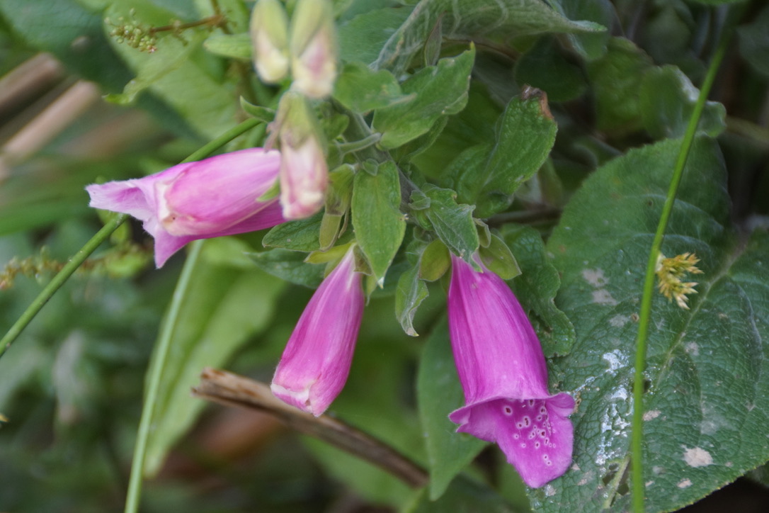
What is the real-world size of the foxglove flower seen at (x=506, y=378) at its longest? Give it in centimetres. Number only.
4.5
Which is at less depth: the dried brown stick seen at (x=307, y=423) or the foxglove flower seen at (x=506, y=378)?
foxglove flower
If you measured straight from the veined green leaf seen at (x=206, y=343) to the dried brown stick seen at (x=307, y=423) with a ruler, what would you get? Give it in centimetres. Number only.
4.1
Not the length, the width: how wide is the foxglove flower seen at (x=506, y=378)? Give it in centimetres. Number only.
2.0
